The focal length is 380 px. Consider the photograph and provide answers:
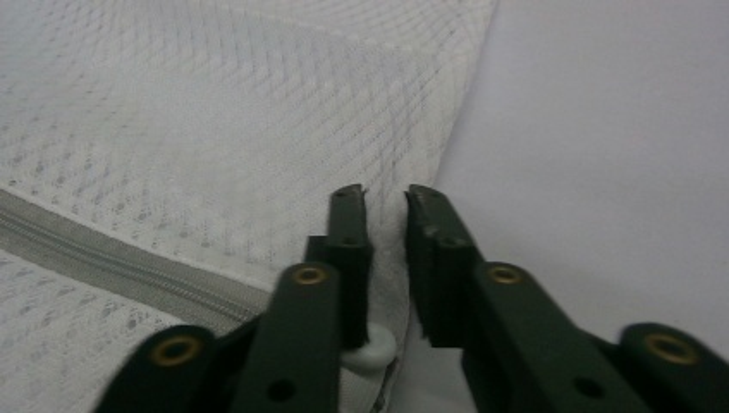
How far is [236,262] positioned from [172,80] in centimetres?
9.5

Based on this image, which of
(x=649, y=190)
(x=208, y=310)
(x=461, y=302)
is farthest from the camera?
(x=649, y=190)

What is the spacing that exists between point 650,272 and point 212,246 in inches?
4.87

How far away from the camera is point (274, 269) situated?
9.8cm

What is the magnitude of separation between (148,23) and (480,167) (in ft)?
0.525

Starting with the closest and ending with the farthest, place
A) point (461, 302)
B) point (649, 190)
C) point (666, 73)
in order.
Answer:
point (461, 302)
point (649, 190)
point (666, 73)

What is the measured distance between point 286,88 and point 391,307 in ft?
0.309

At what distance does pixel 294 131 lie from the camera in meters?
0.130

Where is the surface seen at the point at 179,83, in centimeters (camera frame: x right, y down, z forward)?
(-7.4, -4.9, 15.0)

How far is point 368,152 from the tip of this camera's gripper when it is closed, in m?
0.026

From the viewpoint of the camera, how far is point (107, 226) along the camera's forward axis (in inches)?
4.10

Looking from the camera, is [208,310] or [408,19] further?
[408,19]

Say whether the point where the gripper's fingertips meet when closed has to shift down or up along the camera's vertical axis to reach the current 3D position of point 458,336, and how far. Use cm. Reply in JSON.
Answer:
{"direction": "down", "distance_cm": 1.9}

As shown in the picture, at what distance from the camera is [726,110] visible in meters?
0.135

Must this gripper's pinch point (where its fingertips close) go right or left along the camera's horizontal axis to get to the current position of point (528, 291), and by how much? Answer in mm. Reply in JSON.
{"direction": "right", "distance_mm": 20}

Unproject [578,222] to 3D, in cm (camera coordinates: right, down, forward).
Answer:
(6.6, 0.5, 11.4)

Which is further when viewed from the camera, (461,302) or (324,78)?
(324,78)

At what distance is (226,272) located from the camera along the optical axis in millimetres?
97

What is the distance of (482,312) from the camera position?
64mm

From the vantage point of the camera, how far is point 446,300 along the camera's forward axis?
0.072 meters

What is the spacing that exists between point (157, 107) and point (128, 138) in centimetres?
1.8

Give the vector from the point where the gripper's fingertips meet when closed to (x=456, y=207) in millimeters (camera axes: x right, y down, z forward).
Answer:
(20, -6, 5)

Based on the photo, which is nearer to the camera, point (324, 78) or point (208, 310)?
point (208, 310)

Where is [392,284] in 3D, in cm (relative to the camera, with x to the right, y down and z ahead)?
(0.7, 2.0, 9.3)

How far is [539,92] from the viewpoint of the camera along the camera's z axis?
5.54 inches

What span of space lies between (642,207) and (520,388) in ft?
0.316

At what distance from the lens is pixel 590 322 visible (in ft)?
0.328
